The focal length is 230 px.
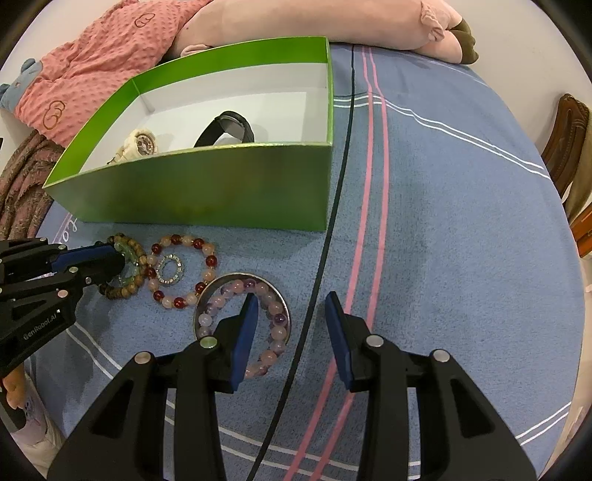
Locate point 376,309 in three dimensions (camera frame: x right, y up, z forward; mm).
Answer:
(49, -39, 122)

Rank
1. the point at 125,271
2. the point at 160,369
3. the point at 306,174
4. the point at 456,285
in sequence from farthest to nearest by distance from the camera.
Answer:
the point at 125,271 > the point at 456,285 > the point at 306,174 > the point at 160,369

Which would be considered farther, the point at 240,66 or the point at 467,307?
the point at 240,66

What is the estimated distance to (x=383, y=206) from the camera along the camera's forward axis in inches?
5.97

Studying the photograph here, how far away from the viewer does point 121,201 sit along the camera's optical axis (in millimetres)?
132

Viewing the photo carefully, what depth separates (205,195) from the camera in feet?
0.399

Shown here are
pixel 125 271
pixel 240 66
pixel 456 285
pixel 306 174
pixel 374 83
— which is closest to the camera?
pixel 306 174

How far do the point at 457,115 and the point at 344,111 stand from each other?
0.165 metres

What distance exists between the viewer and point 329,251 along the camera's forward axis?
0.141 meters

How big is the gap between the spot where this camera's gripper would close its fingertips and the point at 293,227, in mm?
48

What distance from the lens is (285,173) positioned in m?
0.100

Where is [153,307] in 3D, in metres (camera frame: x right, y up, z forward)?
(-0.097, -0.046, 0.134)

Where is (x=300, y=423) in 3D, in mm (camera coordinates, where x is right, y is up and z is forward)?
(4, -101, 97)

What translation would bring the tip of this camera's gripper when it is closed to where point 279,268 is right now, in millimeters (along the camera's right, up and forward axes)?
(-9, 20, 10)

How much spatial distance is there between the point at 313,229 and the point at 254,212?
0.129ft

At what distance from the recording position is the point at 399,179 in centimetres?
16.1

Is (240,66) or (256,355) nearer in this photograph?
(256,355)

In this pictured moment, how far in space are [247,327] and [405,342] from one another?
0.293 ft

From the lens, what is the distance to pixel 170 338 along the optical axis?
0.407ft

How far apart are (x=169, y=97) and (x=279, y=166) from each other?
27.4 cm

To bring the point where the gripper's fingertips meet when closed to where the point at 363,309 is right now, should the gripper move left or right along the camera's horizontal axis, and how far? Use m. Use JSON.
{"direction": "right", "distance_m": 0.040}

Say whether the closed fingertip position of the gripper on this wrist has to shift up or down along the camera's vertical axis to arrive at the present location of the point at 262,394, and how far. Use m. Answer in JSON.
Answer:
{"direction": "down", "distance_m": 0.049}

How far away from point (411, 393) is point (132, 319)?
0.634 feet

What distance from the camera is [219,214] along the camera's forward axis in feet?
0.457

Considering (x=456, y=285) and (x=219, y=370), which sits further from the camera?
(x=456, y=285)

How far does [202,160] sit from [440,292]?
155 mm

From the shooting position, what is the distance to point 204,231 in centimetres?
15.6
